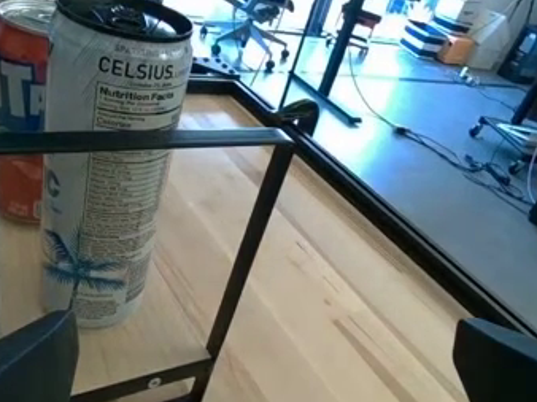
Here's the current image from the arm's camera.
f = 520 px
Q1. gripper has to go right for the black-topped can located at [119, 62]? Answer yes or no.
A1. No

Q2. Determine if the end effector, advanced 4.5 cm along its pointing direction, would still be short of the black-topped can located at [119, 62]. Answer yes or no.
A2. Yes

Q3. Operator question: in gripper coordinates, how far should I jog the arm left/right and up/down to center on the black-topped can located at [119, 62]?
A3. Left by 5.1 cm, then up by 5.3 cm

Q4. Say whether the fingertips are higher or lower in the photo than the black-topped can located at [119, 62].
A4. Lower

